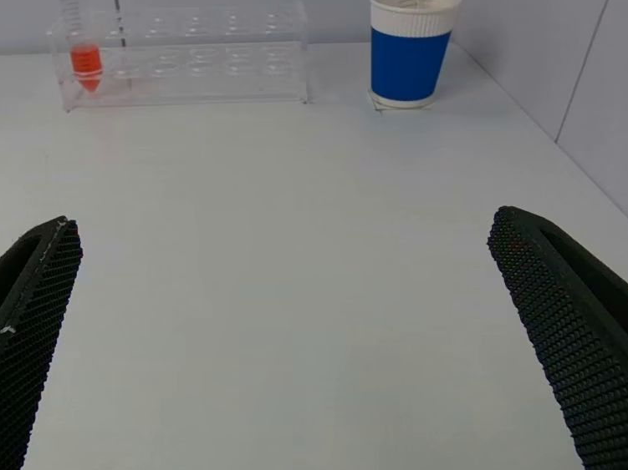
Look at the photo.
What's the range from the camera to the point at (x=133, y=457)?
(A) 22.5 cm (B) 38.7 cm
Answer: A
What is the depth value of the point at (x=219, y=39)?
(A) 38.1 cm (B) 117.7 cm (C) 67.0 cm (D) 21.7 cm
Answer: C
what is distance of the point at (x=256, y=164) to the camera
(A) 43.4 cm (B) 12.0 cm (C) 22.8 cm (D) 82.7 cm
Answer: A
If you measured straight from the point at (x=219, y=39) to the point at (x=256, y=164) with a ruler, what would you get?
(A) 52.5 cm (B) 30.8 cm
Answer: B
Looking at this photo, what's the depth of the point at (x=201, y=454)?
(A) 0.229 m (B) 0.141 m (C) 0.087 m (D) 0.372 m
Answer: A
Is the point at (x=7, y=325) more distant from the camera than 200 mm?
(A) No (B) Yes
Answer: A
